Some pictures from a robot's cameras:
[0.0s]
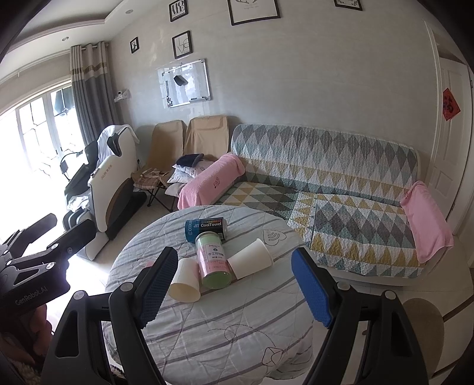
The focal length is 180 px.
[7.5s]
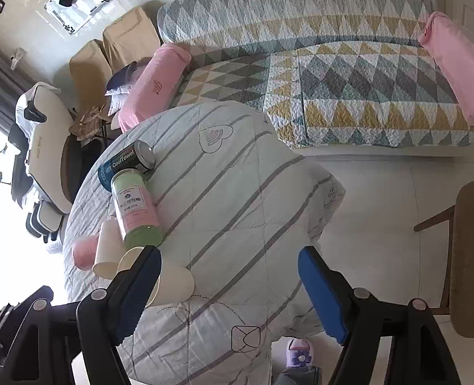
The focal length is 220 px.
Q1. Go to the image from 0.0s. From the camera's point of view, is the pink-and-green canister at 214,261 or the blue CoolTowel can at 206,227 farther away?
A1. blue CoolTowel can

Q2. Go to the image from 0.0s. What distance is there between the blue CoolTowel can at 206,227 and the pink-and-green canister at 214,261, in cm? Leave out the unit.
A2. 12.9

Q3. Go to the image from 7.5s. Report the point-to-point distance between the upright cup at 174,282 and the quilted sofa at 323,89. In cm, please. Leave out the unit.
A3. 84.4

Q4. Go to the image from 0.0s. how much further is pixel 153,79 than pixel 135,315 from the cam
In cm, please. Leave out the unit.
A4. 159.2

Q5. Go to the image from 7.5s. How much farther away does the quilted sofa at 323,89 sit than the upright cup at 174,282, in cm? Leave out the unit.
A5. 51.5

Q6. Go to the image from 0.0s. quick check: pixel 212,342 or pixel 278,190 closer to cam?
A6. pixel 212,342

